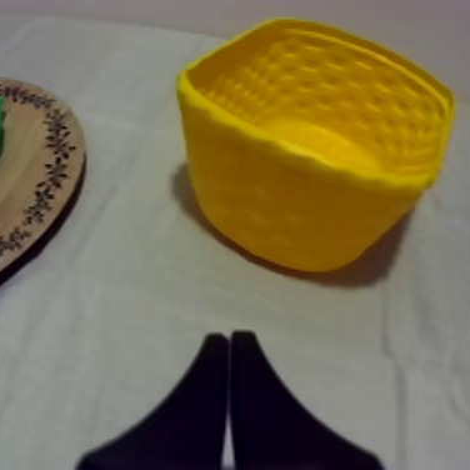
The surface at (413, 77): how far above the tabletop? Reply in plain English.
It's 9 centimeters up.
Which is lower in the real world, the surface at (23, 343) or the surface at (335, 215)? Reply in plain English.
It's the surface at (23, 343).
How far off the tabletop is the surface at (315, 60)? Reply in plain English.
It's 7 centimeters up.
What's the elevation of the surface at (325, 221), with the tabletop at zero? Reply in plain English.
Its height is 6 centimeters.
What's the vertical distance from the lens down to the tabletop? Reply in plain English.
The camera is at 26 centimeters.
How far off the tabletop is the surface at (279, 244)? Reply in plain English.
It's 3 centimeters up.
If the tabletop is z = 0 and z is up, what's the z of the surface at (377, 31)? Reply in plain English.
Its height is 6 centimeters.
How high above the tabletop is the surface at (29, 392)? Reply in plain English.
Its height is 0 centimeters.
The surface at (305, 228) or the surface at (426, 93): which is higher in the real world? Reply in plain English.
The surface at (426, 93) is higher.
